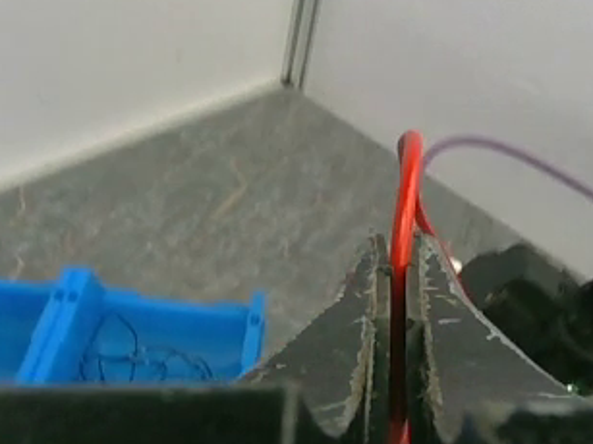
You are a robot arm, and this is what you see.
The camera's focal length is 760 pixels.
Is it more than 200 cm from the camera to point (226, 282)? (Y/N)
N

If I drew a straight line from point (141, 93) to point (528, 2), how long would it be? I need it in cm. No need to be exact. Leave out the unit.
49

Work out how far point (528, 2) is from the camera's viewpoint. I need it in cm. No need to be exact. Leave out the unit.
86

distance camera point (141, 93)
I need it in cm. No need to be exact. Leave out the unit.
98

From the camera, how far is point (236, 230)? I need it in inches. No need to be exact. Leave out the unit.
35

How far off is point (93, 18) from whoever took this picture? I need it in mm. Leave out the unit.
866

